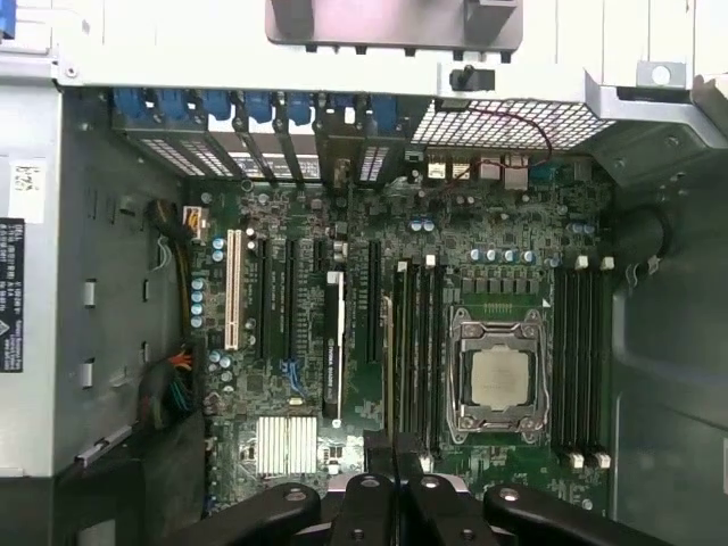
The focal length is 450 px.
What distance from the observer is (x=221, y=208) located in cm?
33.5

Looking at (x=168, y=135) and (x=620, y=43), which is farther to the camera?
(x=620, y=43)

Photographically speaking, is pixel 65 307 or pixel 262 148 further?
pixel 262 148

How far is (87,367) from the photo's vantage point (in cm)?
21.1

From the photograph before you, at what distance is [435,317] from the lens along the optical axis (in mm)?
341

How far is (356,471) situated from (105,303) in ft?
0.69

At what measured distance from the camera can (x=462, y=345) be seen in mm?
337

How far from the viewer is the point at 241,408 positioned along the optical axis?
33.2 cm

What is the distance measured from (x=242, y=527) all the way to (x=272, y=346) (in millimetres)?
251

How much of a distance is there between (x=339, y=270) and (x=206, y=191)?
0.13 m

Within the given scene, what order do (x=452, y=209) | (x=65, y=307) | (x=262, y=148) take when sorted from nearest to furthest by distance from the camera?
(x=65, y=307) → (x=262, y=148) → (x=452, y=209)

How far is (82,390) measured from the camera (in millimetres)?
209

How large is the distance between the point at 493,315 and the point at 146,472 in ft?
0.82

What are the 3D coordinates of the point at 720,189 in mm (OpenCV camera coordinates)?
(200, -50, 248)

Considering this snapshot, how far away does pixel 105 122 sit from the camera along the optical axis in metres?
0.22

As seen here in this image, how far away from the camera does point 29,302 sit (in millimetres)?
186

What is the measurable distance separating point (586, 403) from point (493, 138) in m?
0.21

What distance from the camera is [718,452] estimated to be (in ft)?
0.82

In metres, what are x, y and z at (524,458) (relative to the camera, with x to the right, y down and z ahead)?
(0.125, 0.138, 0.344)

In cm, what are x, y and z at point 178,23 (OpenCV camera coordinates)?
(-14.5, -20.2, 35.2)

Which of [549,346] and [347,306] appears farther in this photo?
[549,346]

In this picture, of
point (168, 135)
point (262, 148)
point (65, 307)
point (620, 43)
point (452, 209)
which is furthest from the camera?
point (620, 43)

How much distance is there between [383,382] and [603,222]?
212mm
